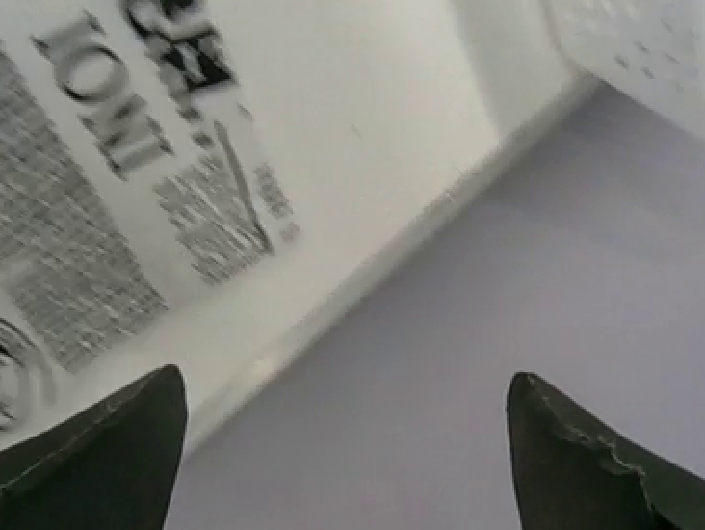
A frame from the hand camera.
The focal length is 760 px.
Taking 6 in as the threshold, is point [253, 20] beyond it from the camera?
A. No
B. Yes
B. Yes
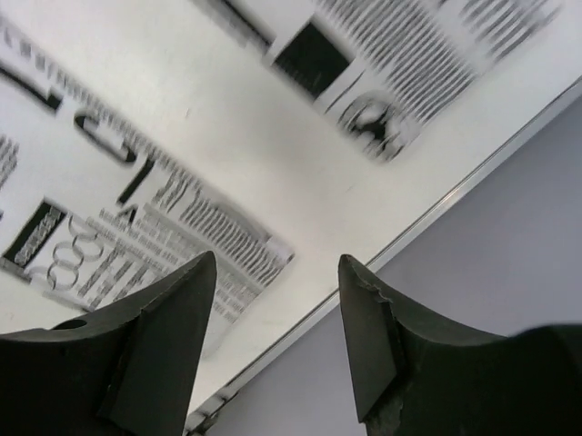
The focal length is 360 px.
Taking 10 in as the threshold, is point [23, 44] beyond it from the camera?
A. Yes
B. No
B. No
